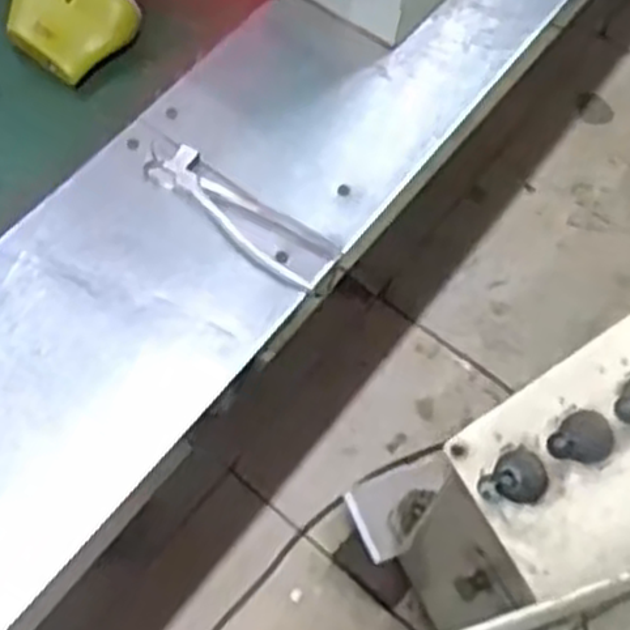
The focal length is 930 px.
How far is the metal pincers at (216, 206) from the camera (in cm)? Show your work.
Edge pixels: (150, 156), (328, 276)
Actual size ≈ 18.3 cm
Size in pixels = √((328 − 150)² + (276 − 156)²) = 215 px
Distance from the camera = focal length × actual size / size in pixels = 930 × 18.3 / 215 = 79.2 cm
